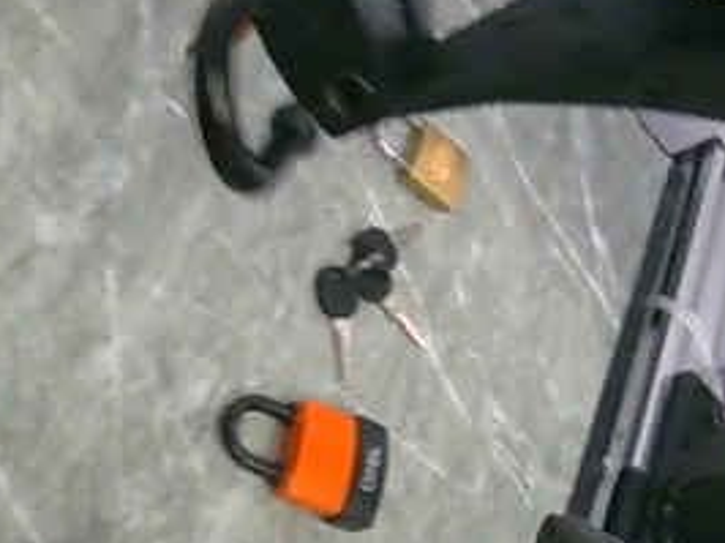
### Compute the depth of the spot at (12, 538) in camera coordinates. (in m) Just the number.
0.348

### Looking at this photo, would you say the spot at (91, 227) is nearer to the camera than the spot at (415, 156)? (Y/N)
Y

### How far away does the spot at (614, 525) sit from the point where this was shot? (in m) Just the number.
0.568

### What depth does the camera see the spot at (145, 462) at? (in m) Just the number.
0.392

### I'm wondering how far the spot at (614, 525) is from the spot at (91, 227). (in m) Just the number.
0.325

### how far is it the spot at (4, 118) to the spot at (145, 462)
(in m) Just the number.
0.139

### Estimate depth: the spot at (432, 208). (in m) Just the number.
0.545

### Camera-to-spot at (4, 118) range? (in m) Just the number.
0.398

